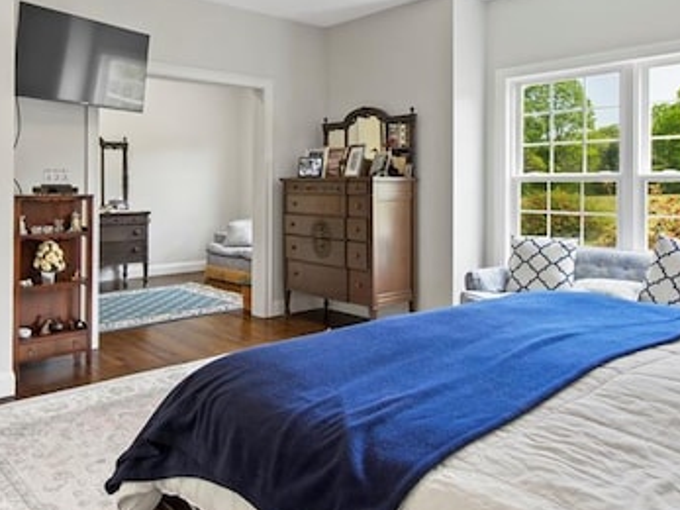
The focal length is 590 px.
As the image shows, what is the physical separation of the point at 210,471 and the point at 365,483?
1.56 ft

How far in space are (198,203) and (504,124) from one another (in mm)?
4596

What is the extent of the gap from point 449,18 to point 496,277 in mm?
2000

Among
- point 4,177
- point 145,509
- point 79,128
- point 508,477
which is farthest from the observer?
point 79,128

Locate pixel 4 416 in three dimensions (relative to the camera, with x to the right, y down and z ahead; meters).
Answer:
(-1.70, 0.82, 2.90)

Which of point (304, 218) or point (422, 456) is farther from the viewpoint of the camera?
point (304, 218)

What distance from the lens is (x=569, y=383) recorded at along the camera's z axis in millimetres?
1581

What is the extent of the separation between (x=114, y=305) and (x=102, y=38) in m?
2.73

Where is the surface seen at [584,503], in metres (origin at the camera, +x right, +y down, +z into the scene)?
(0.38, 0.39, 1.04)

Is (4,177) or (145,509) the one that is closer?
(145,509)

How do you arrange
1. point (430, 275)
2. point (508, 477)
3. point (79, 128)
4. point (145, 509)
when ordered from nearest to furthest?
1. point (508, 477)
2. point (145, 509)
3. point (79, 128)
4. point (430, 275)

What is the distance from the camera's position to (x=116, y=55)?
394 cm

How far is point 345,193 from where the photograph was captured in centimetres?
484

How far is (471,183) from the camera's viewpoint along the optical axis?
4.89 meters

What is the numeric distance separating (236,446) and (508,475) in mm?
591

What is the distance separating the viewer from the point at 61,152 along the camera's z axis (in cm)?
402

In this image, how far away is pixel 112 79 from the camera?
395 cm

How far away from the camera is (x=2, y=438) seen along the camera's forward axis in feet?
8.78

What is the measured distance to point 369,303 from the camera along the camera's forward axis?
4.77 metres

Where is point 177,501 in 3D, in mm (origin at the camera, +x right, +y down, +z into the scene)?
(-450, 667, 1639)

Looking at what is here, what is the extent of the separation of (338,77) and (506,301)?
3.56 metres

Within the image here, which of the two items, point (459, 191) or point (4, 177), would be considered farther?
point (459, 191)

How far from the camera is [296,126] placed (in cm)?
543
